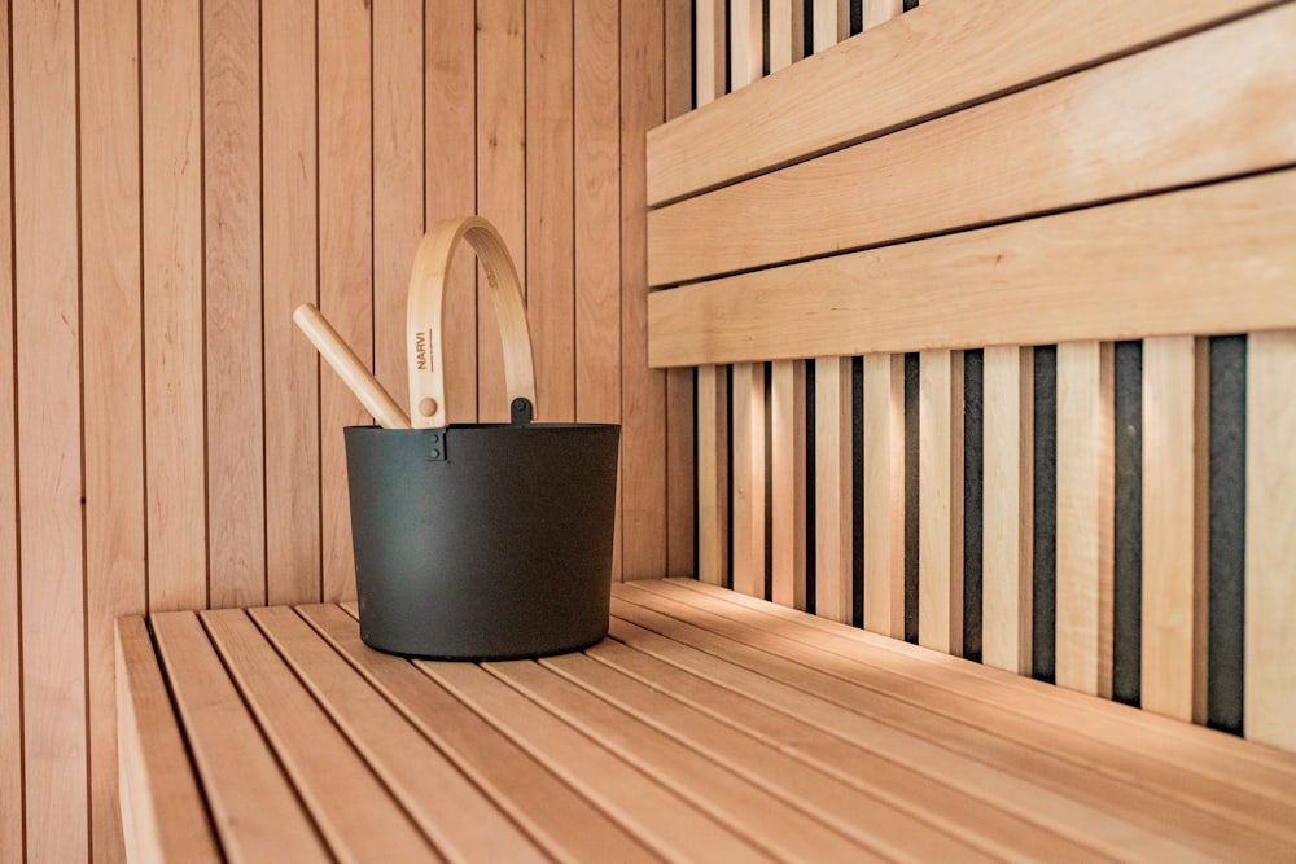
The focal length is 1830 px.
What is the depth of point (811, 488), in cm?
167.9
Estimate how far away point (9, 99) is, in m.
1.578
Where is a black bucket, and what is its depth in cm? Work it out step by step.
Position in the image: (481, 498)
Edges: (454, 222), (493, 657)
Apparent size = √((493 − 454)² + (657 − 222)²) = 437 px
True size ≈ 33.8 cm
Distance from the camera = focal length × true size ÷ apparent size = 1830 × 33.8 ÷ 437 = 141.5 cm
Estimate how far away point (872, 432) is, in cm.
156.3
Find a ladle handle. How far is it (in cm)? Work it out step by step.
Position in the image: (349, 368)
Edges: (298, 306), (401, 428)
Apparent size = √((401 − 298)² + (428 − 306)²) = 160 px
True size ≈ 12.8 cm
Distance from the camera = focal length × true size ÷ apparent size = 1830 × 12.8 ÷ 160 = 146.4 cm
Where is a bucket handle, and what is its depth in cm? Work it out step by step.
Position in the image: (434, 318)
Edges: (447, 424), (463, 216)
Apparent size = √((463 − 447)² + (424 − 216)²) = 209 px
True size ≈ 16.1 cm
Distance from the camera = focal length × true size ÷ apparent size = 1830 × 16.1 ÷ 209 = 141.0 cm
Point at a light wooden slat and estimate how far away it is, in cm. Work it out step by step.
Position in the image: (1173, 530)
Edges: (1173, 338), (1173, 716)
Apparent size = 716 − 338 = 378 px
True size ≈ 26.4 cm
Distance from the camera = focal length × true size ÷ apparent size = 1830 × 26.4 ÷ 378 = 127.8 cm
